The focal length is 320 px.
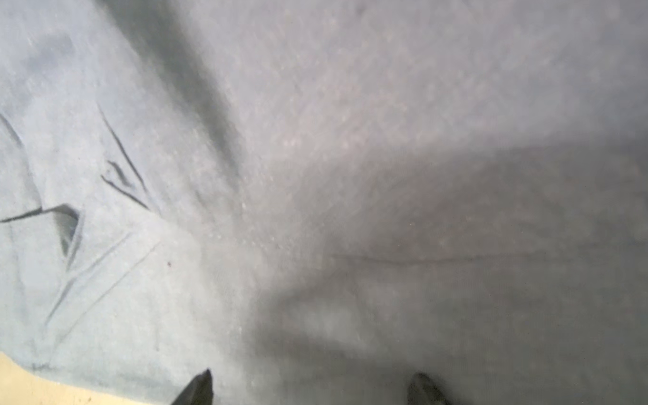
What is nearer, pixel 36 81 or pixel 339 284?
pixel 339 284

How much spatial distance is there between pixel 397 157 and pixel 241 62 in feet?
0.177

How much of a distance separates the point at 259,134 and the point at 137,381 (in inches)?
4.67

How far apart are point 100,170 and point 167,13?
6.4 cm

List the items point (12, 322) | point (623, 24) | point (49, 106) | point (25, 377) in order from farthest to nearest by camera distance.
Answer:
1. point (25, 377)
2. point (12, 322)
3. point (49, 106)
4. point (623, 24)

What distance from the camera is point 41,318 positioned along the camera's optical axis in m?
0.160

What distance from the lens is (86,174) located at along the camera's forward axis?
0.129 meters

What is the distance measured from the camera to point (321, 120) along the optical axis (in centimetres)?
9.4

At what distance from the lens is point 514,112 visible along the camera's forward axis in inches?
3.15

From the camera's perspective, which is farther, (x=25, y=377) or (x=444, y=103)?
(x=25, y=377)

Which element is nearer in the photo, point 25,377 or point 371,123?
point 371,123

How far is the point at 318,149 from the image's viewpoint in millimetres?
96

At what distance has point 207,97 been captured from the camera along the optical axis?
0.101 meters

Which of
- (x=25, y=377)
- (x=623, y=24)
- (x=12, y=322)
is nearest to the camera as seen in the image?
(x=623, y=24)

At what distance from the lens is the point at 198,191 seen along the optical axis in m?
0.108

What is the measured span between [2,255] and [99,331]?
0.088m

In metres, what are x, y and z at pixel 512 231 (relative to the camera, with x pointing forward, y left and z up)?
(0.084, -0.048, -0.007)

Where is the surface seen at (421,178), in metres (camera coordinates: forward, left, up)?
(0.089, -0.026, 0.006)

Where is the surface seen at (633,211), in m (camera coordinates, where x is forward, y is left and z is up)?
(0.074, -0.069, -0.002)

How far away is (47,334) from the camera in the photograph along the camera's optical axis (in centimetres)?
15.6

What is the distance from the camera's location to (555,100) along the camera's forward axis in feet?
0.252

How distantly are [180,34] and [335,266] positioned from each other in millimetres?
84

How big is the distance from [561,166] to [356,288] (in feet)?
0.198
